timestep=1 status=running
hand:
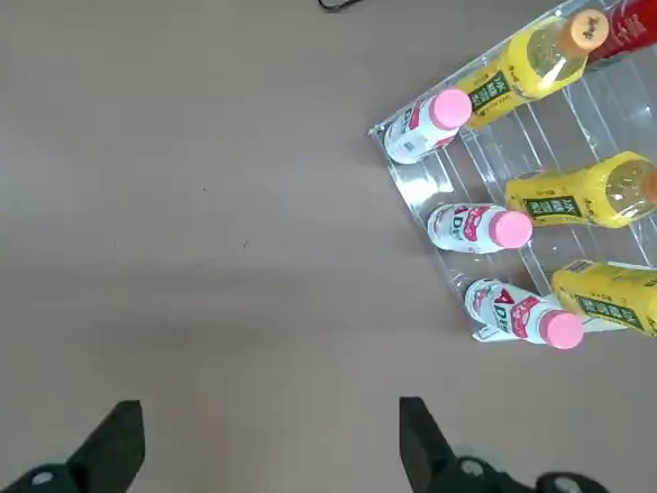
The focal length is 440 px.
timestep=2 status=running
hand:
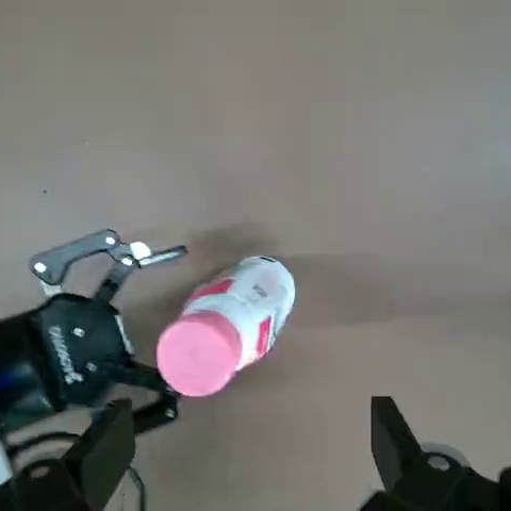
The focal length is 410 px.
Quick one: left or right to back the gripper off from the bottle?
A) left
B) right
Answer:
B
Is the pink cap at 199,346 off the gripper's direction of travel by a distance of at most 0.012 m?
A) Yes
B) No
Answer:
B
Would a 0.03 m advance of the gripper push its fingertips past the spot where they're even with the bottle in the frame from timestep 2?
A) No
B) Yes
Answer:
A
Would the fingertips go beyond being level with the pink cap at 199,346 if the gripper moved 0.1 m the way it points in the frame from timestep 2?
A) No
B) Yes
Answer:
B
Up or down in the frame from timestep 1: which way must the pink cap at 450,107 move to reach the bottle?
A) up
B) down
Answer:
B
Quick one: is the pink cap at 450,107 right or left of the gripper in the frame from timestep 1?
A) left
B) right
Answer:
B
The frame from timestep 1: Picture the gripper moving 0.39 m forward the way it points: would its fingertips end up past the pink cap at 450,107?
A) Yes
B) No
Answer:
A
